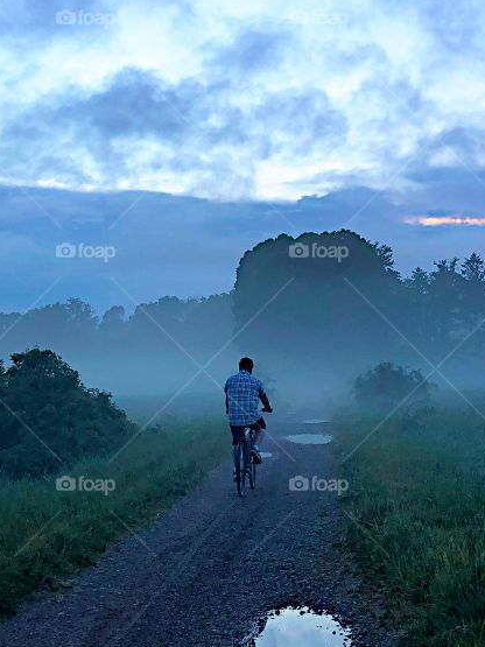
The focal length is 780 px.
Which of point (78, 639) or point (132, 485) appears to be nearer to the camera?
point (78, 639)

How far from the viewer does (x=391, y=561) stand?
11612 mm

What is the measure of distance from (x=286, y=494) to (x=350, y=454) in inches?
283

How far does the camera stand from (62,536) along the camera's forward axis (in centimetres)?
1360

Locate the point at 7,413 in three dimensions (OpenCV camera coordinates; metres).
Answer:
(-7.02, 2.57, 25.10)

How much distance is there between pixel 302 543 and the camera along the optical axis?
1415cm

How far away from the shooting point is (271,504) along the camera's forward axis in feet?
59.6

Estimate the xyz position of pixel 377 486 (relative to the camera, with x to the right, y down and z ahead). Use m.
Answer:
(3.09, 3.59, 18.43)

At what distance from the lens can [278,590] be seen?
1142 centimetres

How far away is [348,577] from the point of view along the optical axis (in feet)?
39.2

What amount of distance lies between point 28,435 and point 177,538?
11.0m

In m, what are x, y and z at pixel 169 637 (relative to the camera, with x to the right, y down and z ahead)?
(-0.76, 3.38, 9.48)

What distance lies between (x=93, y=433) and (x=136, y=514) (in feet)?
33.1

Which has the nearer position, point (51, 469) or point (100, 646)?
point (100, 646)

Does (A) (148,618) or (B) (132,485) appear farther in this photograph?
(B) (132,485)

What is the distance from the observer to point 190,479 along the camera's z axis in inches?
847

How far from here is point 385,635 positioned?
931 cm

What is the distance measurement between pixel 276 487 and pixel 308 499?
1.97m

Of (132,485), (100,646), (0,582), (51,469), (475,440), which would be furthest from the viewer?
(475,440)

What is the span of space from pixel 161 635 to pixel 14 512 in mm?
6165

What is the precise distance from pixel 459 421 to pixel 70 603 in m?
28.1

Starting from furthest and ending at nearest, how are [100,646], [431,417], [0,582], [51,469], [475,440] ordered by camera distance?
[431,417]
[475,440]
[51,469]
[0,582]
[100,646]

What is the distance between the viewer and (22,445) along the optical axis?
79.3ft
